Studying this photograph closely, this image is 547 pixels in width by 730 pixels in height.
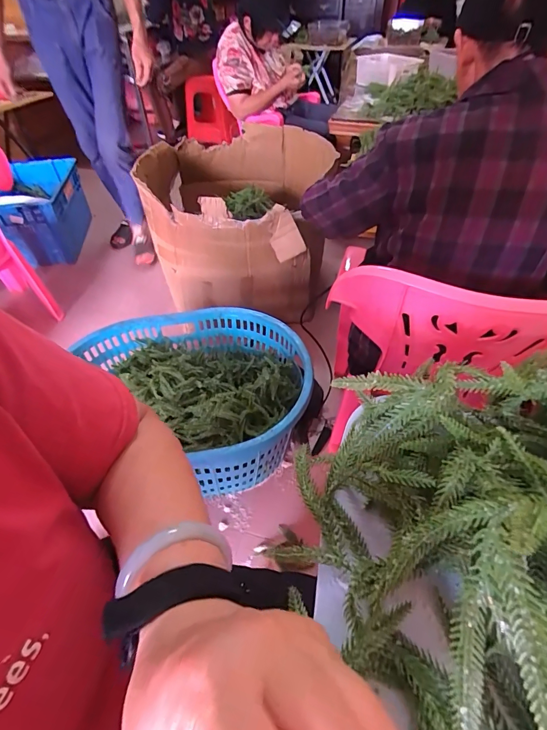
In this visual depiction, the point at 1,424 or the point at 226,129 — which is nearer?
the point at 1,424

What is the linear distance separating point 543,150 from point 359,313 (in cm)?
35.7

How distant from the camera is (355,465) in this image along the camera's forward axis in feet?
0.849

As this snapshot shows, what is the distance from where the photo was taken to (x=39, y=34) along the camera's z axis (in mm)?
1220

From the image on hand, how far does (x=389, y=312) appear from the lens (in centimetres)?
63.9

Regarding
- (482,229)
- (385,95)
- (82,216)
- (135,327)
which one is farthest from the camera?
(82,216)

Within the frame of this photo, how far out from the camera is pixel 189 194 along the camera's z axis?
1.680 m

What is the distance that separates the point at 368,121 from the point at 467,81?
3.020 feet

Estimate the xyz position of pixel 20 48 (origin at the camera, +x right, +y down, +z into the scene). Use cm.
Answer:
(-119.8, -150.1, 179.8)

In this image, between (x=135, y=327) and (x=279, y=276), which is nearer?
(x=135, y=327)

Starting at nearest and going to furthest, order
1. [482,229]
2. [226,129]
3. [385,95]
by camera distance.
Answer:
1. [482,229]
2. [385,95]
3. [226,129]

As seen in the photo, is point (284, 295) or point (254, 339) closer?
point (254, 339)

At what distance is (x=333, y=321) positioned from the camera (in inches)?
54.09

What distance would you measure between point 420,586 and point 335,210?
71.4 centimetres

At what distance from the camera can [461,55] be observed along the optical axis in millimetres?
607

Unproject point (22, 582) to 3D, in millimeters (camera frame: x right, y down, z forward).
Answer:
(-138, 120, 209)

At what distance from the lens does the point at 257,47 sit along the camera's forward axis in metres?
1.530

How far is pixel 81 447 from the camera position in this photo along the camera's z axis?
0.266 metres

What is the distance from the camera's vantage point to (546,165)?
1.753 ft

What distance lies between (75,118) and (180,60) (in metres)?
1.082

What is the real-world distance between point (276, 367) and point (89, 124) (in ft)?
3.919

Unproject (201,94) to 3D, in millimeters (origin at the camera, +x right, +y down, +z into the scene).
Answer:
(-430, -1617, 2266)

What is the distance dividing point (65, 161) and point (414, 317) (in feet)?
6.013
